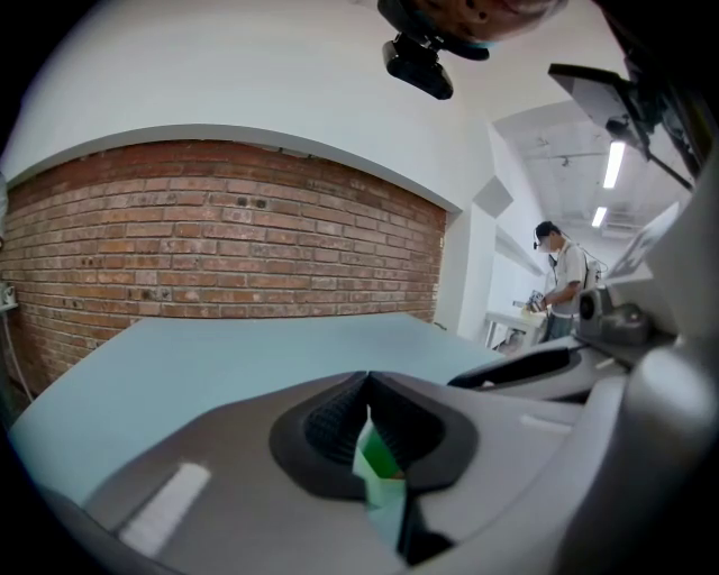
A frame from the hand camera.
> Can you see whether point (408, 380) or point (475, 317) is farther from the camera?
point (475, 317)
> The red brick wall at (224, 236): more than 800 mm from the lens or not?
no
> does the camera sit more than 420 mm from point (349, 238)
yes
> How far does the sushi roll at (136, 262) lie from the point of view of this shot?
can't see any sushi roll
